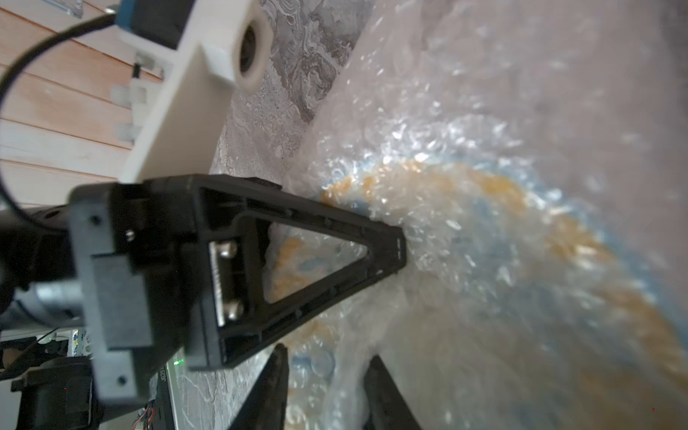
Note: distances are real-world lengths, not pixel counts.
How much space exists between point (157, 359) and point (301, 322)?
4.6 centimetres

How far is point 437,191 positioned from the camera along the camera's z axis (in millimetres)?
93

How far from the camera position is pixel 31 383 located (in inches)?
9.77

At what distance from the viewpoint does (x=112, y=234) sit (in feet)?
0.205

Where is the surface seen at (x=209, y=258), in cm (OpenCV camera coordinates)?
(-4.2, 1.3, 7.6)

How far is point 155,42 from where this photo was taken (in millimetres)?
90

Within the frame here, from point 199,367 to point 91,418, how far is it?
0.385 metres

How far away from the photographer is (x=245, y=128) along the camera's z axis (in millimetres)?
259

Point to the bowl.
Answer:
[505,234]

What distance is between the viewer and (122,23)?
9.0 cm

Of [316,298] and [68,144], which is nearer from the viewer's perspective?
[316,298]

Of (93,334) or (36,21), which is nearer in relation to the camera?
(93,334)

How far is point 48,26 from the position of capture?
0.286m

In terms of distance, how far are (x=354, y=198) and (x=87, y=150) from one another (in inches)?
20.38

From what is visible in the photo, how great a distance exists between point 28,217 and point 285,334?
0.115 metres

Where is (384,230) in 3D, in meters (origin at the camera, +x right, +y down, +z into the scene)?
(0.016, 0.006, 0.101)

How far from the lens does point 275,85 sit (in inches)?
9.01

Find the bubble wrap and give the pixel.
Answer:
[448, 120]

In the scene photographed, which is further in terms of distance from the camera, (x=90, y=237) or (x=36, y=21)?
(x=36, y=21)
